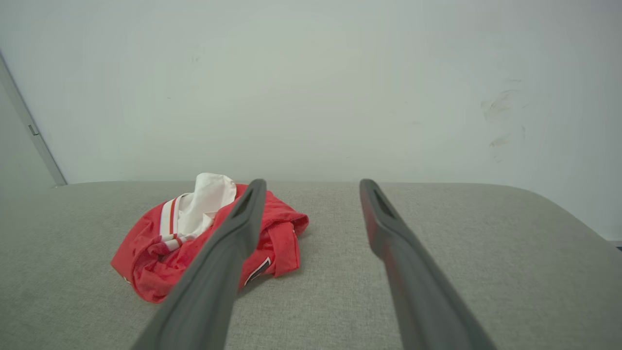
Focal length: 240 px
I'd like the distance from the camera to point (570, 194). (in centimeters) 59.2
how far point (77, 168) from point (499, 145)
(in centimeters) 131.6
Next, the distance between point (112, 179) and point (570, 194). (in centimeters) 139.4
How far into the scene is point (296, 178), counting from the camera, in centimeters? 68.8
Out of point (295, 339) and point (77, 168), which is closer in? point (295, 339)
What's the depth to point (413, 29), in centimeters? 50.3
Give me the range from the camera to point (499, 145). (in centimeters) 57.1
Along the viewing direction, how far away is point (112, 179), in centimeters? 80.2
